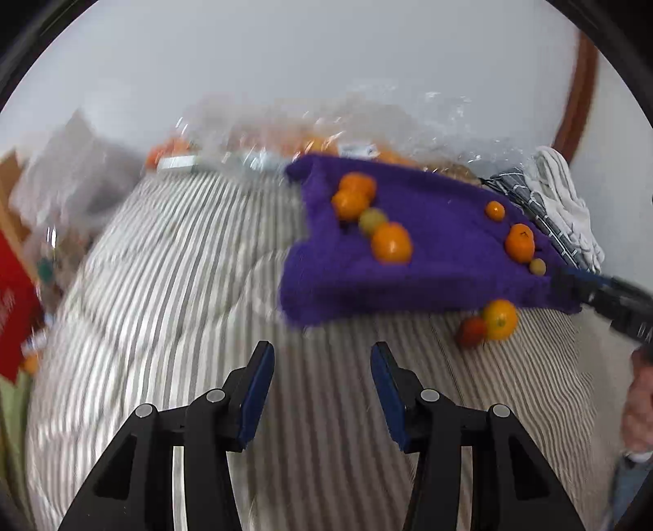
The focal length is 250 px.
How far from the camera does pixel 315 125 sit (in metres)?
0.327

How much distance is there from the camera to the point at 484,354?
0.156 meters

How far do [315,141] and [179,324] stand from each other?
312 mm

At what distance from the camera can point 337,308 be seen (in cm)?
15.4

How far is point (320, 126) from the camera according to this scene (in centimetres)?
32.6

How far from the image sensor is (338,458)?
103 mm

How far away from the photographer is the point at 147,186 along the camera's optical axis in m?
0.257

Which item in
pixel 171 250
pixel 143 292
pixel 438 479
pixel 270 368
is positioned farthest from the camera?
pixel 171 250

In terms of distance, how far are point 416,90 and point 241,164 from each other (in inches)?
12.49

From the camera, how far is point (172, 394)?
10.9 cm

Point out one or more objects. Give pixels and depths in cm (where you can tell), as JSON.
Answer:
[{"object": "purple cloth", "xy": [429, 261]}, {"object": "striped bedding", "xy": [163, 286], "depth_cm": 15.9}]

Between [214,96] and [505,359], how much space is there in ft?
1.466

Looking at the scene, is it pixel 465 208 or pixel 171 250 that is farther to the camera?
pixel 465 208

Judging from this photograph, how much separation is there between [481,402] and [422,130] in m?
0.416

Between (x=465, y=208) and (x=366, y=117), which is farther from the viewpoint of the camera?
(x=366, y=117)

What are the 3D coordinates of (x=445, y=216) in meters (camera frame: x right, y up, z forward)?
(0.154, 0.083, 0.284)

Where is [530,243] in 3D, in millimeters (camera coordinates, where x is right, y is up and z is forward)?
(250, 48, 224)

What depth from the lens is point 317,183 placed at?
0.723ft
